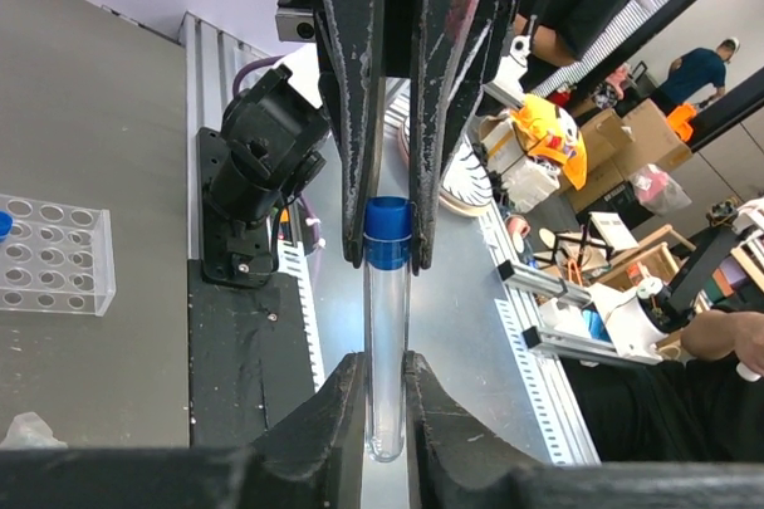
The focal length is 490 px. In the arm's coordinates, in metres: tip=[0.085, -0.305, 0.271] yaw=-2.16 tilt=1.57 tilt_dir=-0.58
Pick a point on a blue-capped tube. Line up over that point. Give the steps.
Blue-capped tube: pixel (387, 226)
Going straight down, the gripper lands at: (384, 365)
Error right in the picture ≈ -0.026 m
Error up in the picture ≈ 0.009 m
Picture right, in the arm's axes = (cos(yaw), sin(yaw)) = (cos(-2.16), sin(-2.16)) = (-0.556, -0.831)
Picture up, in the arm's axes = (-sin(yaw), cos(yaw)) = (0.831, -0.556)
Move = error right * picture right + error up * picture up = -0.026 * (-0.556, -0.831) + 0.009 * (0.831, -0.556) = (0.022, 0.017) m
Target = tip + move = (0.085, -0.305) + (0.022, 0.017) = (0.107, -0.288) m
Distance to move = sqrt(0.022^2 + 0.017^2) = 0.028 m
Lined up already (within 0.02 m)? 0.028 >= 0.02, so no
